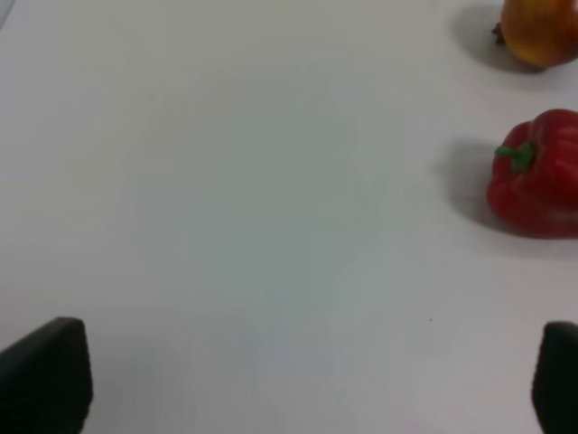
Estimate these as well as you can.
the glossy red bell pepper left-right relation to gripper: Right.
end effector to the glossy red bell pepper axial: 188 mm.
